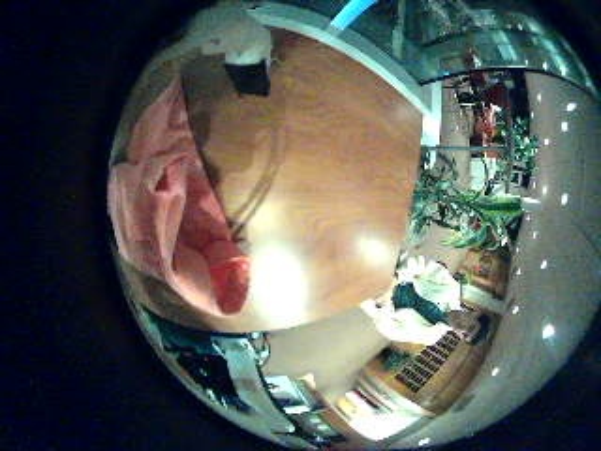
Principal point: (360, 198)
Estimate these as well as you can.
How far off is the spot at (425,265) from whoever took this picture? About 83.9 cm from the camera.
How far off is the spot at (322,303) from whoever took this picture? About 27.8 cm from the camera.
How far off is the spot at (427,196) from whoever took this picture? About 66.3 cm from the camera.
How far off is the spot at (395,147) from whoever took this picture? About 32.8 cm from the camera.
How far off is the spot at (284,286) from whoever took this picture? About 22.0 cm from the camera.
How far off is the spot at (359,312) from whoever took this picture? About 157.9 cm from the camera.
